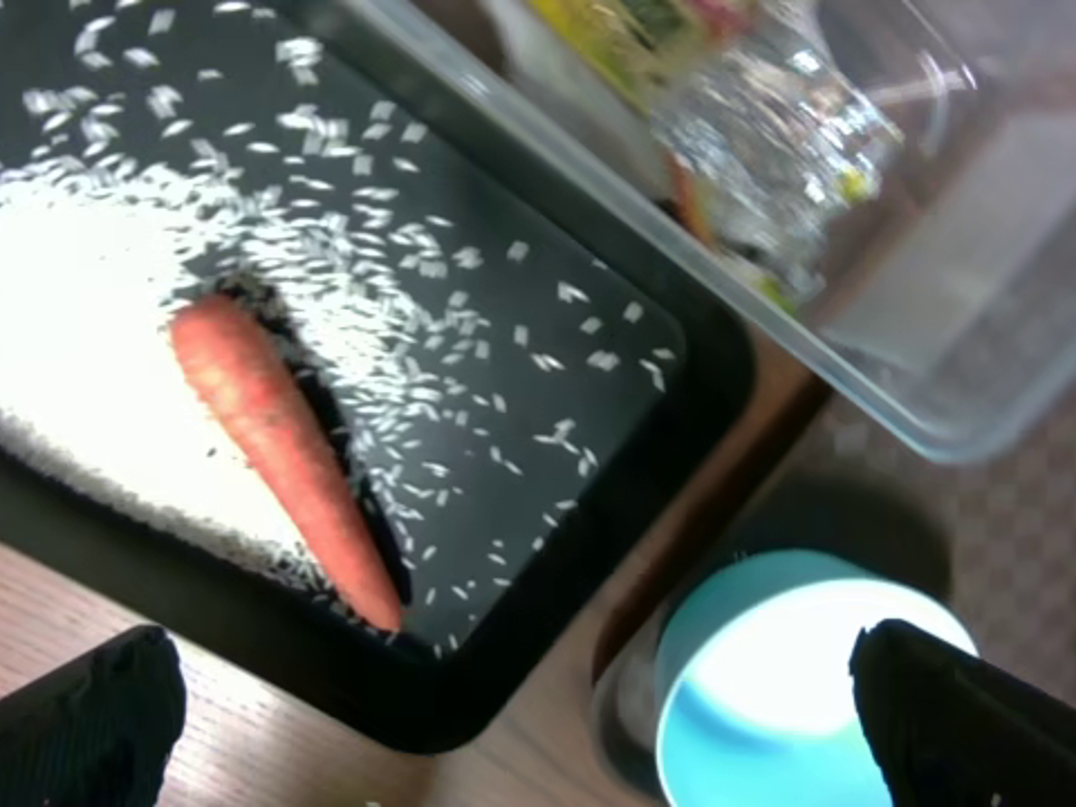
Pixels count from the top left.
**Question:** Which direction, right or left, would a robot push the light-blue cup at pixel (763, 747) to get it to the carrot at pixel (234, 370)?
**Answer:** Left

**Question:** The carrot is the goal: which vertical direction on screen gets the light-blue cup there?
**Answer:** Up

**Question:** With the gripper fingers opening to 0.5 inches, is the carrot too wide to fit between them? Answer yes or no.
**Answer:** Yes

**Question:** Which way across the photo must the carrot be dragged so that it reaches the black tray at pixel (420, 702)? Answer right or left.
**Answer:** Right

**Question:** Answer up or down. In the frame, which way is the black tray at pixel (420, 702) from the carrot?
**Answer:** Down

